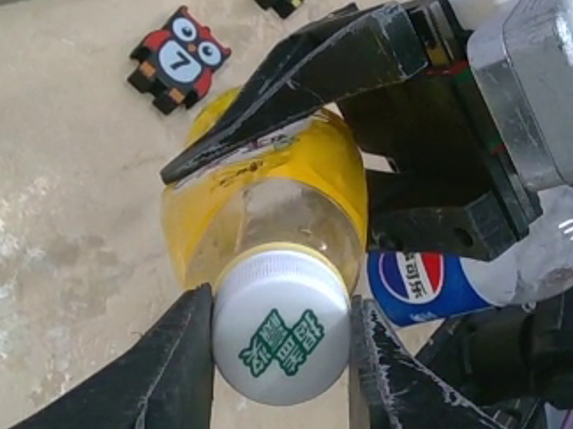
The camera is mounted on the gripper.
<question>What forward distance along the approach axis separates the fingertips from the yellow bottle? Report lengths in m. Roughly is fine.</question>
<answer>Along where the gripper points, the separation between its tips and the yellow bottle is 0.03 m.</answer>
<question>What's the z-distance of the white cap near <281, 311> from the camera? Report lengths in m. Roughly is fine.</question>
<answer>In camera coordinates, the white cap near <281, 311> has a depth of 0.13 m.</answer>
